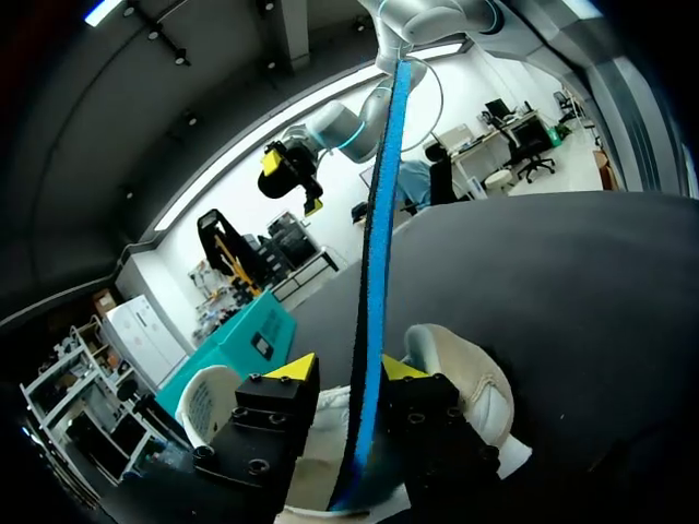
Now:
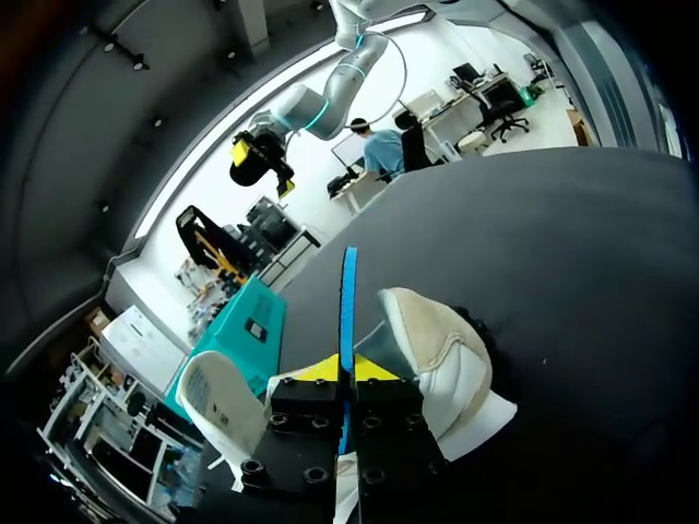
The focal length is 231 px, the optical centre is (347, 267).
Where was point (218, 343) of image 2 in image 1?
[223, 353]
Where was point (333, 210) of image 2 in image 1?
[355, 235]
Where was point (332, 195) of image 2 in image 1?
[355, 220]
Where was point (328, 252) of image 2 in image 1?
[345, 278]
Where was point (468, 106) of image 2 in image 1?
[497, 143]
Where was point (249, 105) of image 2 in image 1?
[285, 117]
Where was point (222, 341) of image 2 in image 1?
[226, 352]
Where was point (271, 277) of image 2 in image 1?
[284, 293]
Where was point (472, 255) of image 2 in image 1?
[494, 299]
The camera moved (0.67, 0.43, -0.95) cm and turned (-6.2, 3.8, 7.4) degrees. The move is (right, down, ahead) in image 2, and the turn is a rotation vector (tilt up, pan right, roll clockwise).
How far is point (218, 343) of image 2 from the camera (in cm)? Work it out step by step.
Match in image 1: (223, 353)
Lens distortion: too large to triangulate
Estimated depth ≈ 33.2 cm
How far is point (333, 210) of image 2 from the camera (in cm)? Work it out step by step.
Match in image 1: (355, 235)
Lens distortion: small
Without the rotation = (355, 235) rotated by (6.2, -3.8, -7.4) degrees = (334, 209)
Shift in x = 334 - 333 = 1 px, too small to triangulate
Estimated depth ≈ 305.7 cm
